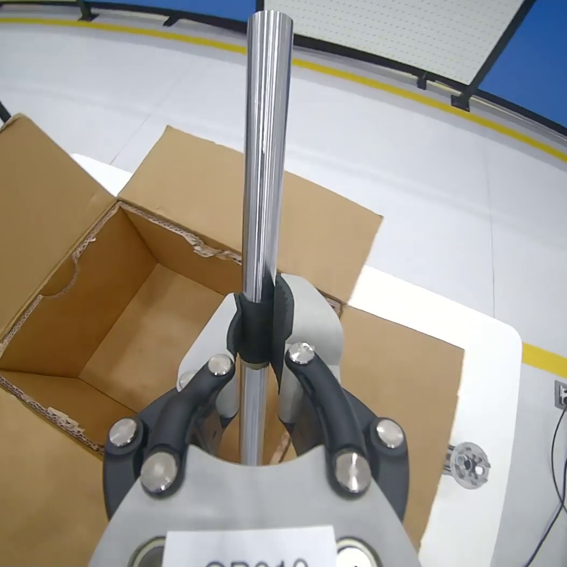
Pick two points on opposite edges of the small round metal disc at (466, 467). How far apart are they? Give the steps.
Physical span ≈ 5.7 cm
Endpoints: (462, 486), (472, 442)
Apparent span = sqrt((472 - 462)^2 + (486 - 442)^2) = 45 px
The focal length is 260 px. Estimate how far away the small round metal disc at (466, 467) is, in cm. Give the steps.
Distance from the camera = focal length * physical span / apparent span = 260 * 5.7 / 45 = 32.9 cm
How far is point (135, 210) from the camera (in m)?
0.321
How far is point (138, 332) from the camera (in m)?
0.418
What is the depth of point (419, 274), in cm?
119.9
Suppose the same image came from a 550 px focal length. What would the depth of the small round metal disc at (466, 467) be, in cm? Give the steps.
Distance from the camera = focal length * physical span / apparent span = 550 * 5.7 / 45 = 69.7 cm
